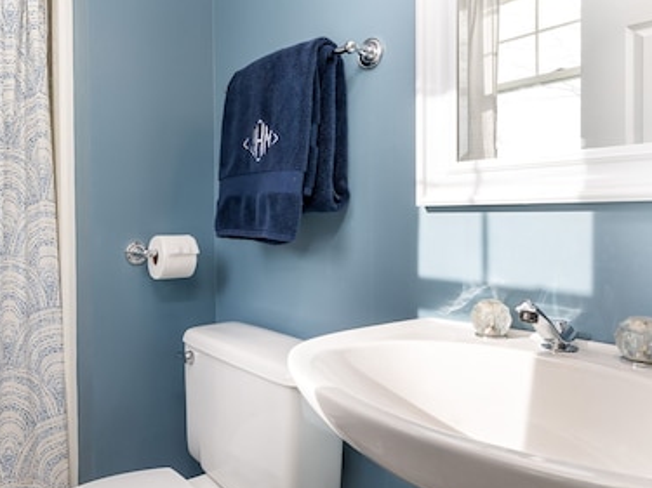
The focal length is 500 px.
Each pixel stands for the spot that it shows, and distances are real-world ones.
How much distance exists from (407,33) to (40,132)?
3.40 feet

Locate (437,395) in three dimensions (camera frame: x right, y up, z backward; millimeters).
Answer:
(170, -237, -818)

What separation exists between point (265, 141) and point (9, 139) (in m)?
0.75

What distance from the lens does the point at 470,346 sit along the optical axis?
0.81m

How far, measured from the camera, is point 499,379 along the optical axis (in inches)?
30.9

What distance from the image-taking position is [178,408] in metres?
1.53

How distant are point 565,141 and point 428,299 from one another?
376mm

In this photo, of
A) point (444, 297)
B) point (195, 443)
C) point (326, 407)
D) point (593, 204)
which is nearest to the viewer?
point (326, 407)

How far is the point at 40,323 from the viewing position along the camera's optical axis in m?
1.37

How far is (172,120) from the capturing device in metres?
1.50

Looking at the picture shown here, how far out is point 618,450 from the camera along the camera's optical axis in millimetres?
670

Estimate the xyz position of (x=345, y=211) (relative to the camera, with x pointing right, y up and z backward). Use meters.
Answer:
(0.04, 0.08, -1.21)

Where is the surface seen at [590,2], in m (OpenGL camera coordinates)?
(0.41, 0.38, -0.84)

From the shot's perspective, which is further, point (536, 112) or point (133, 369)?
point (133, 369)

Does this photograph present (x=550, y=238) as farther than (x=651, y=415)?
Yes

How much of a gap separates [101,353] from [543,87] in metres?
1.23

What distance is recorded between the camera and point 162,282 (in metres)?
1.49

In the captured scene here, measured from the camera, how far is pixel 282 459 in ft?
3.44

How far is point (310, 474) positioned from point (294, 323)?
39cm

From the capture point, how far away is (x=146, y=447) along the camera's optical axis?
145 cm

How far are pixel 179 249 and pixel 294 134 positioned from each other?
51cm

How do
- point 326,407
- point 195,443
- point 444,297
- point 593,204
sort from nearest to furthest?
point 326,407
point 593,204
point 444,297
point 195,443

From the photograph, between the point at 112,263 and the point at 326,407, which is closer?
the point at 326,407
